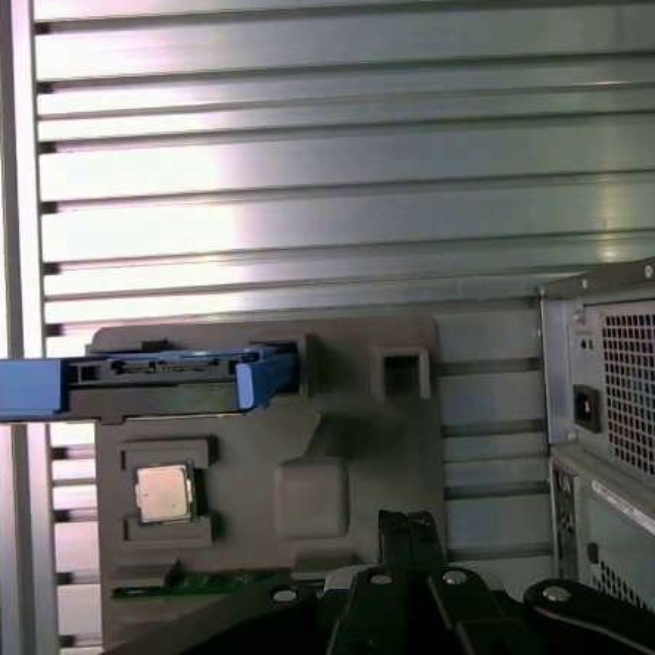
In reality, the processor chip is 3.5cm wide.
